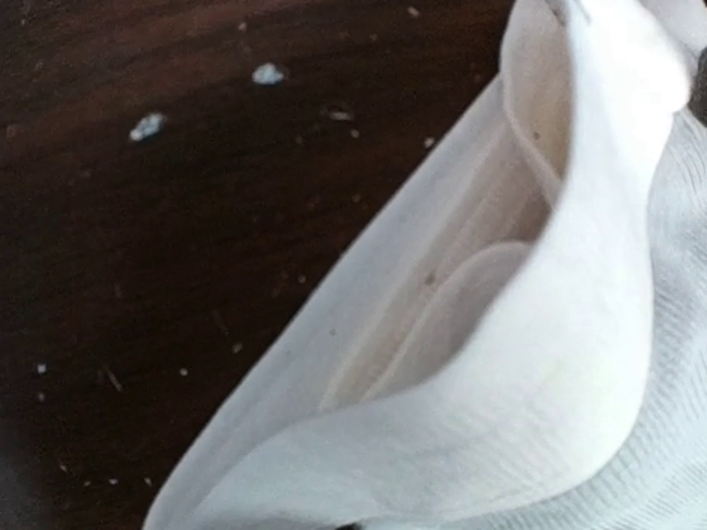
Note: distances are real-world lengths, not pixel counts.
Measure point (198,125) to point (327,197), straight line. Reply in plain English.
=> Looks like 2.2cm.
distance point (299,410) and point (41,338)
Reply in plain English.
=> They're about 4.1cm apart.
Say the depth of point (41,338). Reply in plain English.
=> Estimated at 6.6cm.
